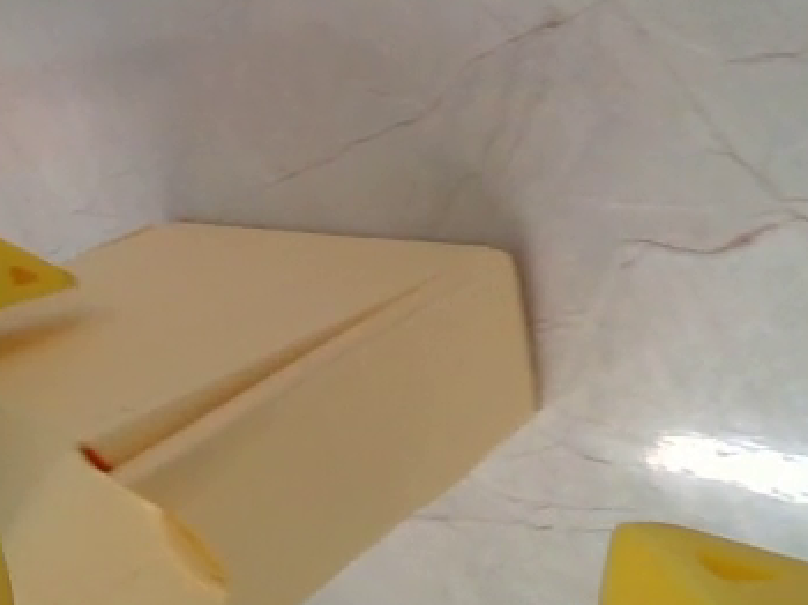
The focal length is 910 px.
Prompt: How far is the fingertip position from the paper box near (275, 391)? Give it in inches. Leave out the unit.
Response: 2.4

